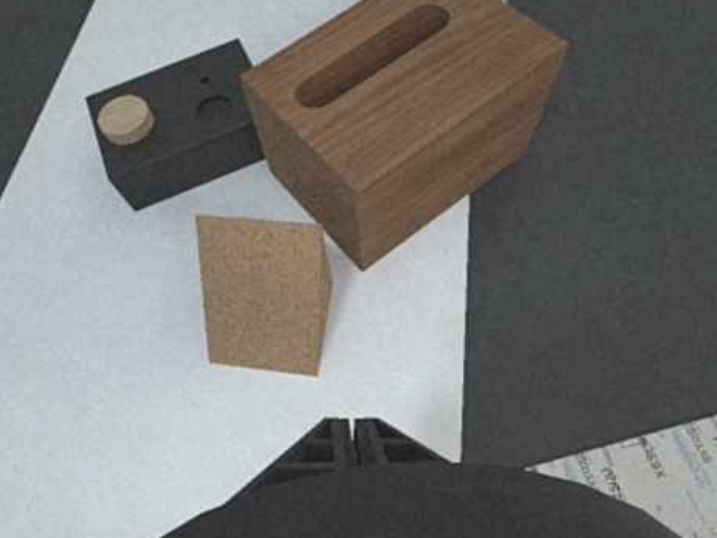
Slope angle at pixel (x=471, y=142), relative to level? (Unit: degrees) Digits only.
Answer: 90
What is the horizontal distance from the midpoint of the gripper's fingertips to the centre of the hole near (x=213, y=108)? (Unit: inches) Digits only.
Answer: 7.2
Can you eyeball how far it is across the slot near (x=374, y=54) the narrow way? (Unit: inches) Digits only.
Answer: 0.7
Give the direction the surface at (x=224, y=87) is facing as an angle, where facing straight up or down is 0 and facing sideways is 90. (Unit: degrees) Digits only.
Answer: 1
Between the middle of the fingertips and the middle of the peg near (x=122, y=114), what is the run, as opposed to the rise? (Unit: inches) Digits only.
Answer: 7.7
